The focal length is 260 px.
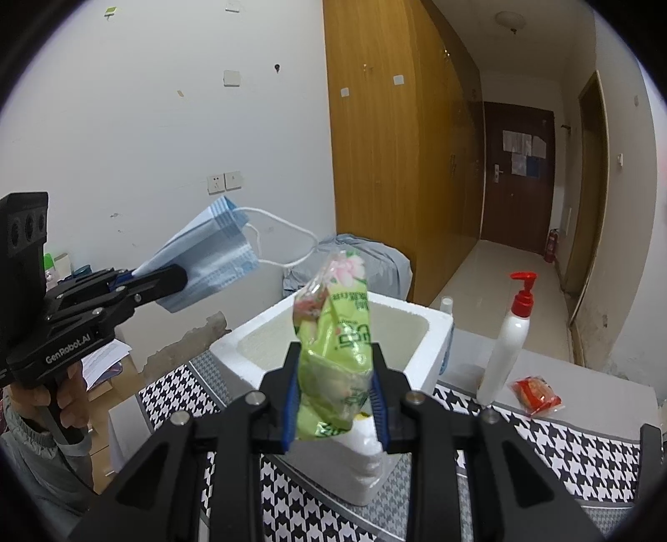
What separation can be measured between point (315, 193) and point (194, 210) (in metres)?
0.759

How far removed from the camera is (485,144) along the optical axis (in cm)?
269.7

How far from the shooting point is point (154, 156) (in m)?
0.744

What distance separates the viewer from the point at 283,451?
6.5cm

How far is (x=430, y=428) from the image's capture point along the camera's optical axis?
63 millimetres

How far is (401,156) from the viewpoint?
1223mm

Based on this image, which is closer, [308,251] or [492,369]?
[492,369]

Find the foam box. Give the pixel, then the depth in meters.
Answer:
(434, 329), 0.226 meters

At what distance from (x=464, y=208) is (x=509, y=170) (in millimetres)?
1460

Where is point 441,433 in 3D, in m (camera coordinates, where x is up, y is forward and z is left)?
(-0.044, 0.061, -0.032)

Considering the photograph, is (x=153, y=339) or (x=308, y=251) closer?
(x=153, y=339)

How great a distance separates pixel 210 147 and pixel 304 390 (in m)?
1.176

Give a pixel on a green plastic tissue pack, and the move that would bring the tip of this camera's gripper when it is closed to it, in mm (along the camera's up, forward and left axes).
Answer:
[338,346], offset (14, -39, 0)

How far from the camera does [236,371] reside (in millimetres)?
189

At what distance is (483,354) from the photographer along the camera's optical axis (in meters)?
0.392

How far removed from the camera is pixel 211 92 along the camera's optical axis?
0.807 meters

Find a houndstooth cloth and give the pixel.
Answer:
(555, 442)

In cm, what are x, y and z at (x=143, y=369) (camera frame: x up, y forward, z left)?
(-40.5, 90.7, 89.8)

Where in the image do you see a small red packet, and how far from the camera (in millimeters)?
(536, 394), 265 millimeters

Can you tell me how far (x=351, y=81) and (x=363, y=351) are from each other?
1641mm

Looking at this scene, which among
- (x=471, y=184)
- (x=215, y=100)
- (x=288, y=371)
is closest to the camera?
(x=288, y=371)
